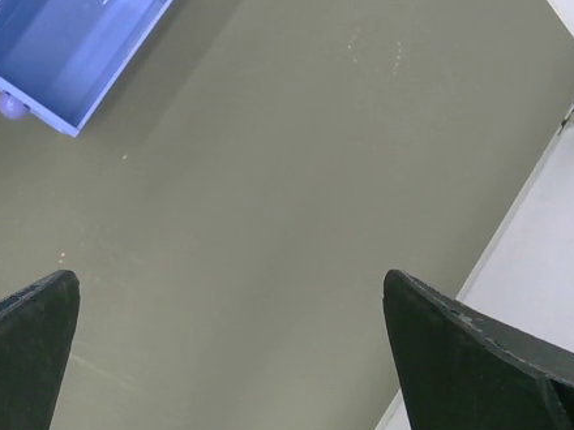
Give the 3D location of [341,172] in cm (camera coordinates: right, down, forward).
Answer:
(4.7, -3.7, 45.4)

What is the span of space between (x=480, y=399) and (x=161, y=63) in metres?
0.34

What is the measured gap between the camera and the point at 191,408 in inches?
16.56

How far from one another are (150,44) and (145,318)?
20.8cm

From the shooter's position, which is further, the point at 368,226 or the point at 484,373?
the point at 368,226

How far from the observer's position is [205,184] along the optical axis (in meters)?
0.40

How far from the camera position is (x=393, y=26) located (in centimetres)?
45.7

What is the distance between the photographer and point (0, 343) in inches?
3.77

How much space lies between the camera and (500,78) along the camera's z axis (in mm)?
522

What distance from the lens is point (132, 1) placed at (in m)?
0.35

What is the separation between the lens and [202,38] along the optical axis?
38.2 centimetres

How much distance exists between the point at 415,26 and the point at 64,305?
1.394 ft

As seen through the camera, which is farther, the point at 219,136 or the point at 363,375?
the point at 363,375

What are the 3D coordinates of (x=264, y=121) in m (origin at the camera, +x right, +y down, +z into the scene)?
(-0.019, -0.076, 0.414)

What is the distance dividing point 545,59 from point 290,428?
45.0cm

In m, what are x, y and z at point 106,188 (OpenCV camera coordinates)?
(-0.133, -0.020, 0.365)

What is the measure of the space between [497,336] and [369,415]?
0.45m

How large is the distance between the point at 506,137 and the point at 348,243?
0.21 m

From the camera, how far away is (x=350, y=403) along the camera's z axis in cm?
49.6

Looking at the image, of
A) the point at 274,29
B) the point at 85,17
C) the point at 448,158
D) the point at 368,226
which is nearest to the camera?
the point at 85,17

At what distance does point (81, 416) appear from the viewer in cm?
38.0

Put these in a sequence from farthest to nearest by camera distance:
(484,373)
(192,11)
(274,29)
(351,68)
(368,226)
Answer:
(368,226), (351,68), (274,29), (192,11), (484,373)

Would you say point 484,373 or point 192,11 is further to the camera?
point 192,11
